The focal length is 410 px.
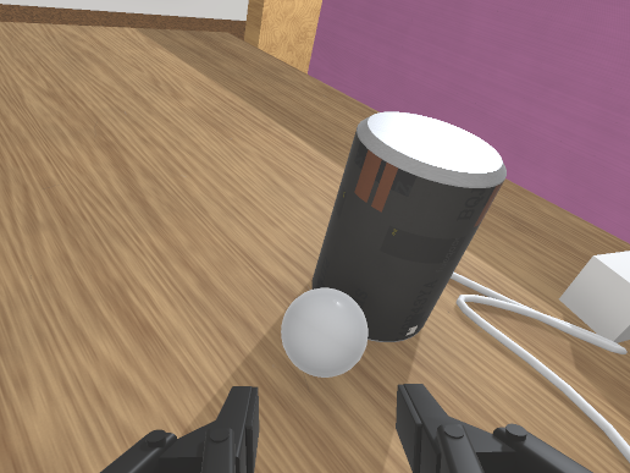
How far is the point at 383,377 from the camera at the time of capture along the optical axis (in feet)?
0.72

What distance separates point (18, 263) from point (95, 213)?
0.195 ft

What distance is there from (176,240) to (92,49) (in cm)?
41.9

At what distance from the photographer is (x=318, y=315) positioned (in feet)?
0.61

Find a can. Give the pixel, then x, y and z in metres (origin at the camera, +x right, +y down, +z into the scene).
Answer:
(405, 218), at (0.040, -0.008, 0.185)

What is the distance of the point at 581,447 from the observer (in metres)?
0.21

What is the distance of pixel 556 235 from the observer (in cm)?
39.3

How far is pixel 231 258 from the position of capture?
265 millimetres

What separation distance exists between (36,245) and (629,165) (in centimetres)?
71.3

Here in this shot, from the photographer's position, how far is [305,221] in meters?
0.32

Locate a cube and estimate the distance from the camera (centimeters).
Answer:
[622, 296], 27.2 centimeters

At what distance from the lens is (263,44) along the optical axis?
1.74 meters

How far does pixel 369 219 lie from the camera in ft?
0.64

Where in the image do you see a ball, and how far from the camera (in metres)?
(324, 333), 0.184 metres

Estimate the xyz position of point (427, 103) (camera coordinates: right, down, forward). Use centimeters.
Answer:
(21.4, -25.3, 78.8)

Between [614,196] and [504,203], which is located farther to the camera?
[614,196]

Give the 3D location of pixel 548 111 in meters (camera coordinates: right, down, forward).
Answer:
(0.361, -0.193, 0.649)

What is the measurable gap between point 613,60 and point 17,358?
73.2 cm
